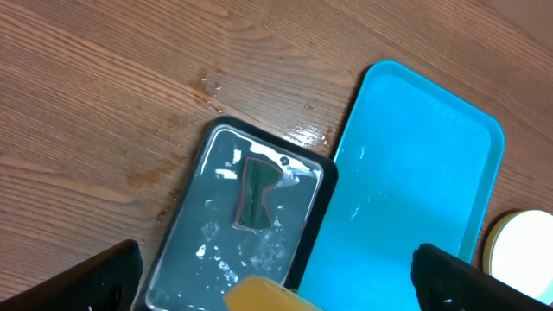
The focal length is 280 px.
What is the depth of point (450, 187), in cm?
48.1
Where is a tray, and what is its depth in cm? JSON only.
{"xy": [233, 238], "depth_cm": 38.1}
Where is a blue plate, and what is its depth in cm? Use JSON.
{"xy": [421, 148], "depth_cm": 46.6}
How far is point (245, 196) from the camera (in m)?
0.39
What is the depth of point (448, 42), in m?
0.49
